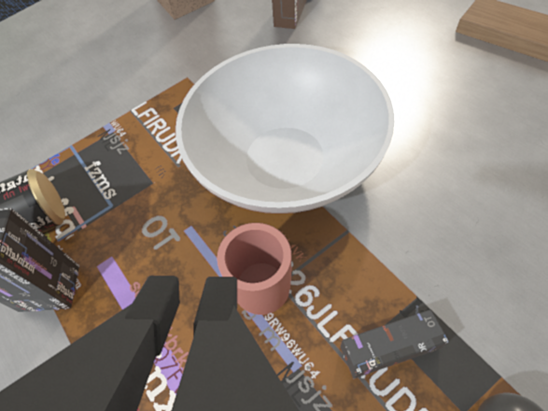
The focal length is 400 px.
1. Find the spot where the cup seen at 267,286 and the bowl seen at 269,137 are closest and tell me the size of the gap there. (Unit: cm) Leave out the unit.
1.5
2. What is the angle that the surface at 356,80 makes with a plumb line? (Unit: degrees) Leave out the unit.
24
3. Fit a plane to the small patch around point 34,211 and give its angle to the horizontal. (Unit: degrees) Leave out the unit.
59
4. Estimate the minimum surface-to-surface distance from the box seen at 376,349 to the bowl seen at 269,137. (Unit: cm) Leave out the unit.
9.2
